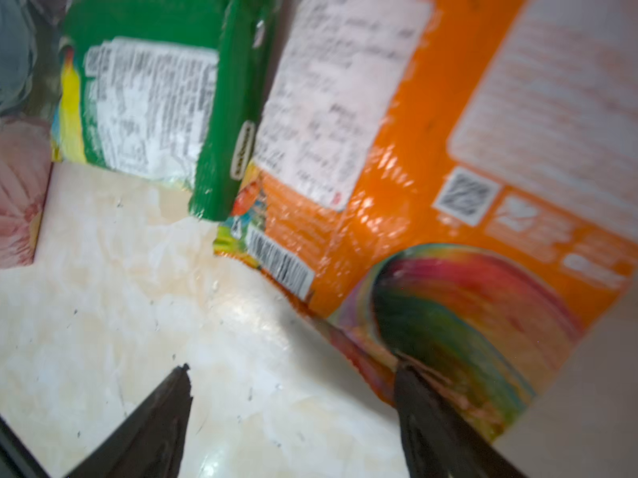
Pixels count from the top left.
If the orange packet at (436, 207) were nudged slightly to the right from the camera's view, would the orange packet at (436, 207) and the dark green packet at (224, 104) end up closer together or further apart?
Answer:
further apart
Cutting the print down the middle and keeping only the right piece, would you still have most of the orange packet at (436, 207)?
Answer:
yes
